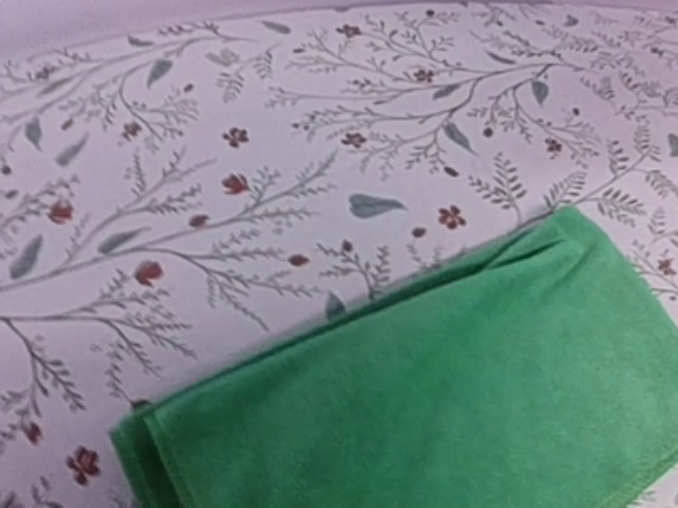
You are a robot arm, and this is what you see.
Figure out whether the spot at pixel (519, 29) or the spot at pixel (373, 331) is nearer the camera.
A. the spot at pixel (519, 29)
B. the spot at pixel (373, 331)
B
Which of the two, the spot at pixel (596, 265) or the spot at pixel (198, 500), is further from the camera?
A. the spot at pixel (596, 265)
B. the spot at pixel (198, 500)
A
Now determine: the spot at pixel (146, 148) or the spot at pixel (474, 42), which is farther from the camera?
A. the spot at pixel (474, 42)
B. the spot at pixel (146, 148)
A
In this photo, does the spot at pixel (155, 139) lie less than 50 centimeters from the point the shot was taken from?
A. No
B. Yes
B
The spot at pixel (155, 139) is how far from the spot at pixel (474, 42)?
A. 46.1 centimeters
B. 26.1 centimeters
B
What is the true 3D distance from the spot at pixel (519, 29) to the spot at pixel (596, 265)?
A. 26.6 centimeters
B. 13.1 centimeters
A
